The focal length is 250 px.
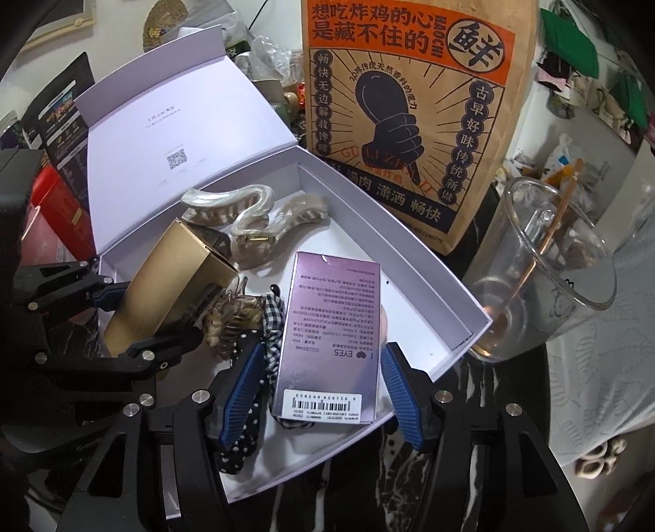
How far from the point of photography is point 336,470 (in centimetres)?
12.8

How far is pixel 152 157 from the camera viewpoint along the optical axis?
0.189 metres

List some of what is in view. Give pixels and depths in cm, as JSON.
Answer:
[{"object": "tall printed paper bag", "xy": [409, 123], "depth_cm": 14.0}, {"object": "copper straw", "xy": [529, 278], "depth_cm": 8.3}, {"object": "purple carton", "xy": [328, 327], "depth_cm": 12.2}]

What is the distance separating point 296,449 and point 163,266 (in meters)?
0.140

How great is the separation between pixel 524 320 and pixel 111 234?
31.7 cm

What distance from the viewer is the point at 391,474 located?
0.123m

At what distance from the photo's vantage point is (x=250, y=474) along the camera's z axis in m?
0.125

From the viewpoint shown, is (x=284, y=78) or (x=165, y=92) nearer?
(x=165, y=92)

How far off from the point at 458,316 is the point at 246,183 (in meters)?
0.208

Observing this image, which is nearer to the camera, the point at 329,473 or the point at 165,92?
the point at 329,473

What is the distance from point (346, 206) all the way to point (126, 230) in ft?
0.653

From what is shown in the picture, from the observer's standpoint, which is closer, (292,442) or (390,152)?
(292,442)

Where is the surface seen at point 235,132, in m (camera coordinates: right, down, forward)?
(-0.086, -0.144, 0.207)

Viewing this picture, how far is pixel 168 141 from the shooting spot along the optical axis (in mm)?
194

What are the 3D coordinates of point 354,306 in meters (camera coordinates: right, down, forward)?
(0.017, 0.014, 0.129)

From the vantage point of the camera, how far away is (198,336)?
0.144 m

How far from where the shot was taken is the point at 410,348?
16.6 centimetres

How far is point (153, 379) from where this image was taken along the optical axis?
98 mm
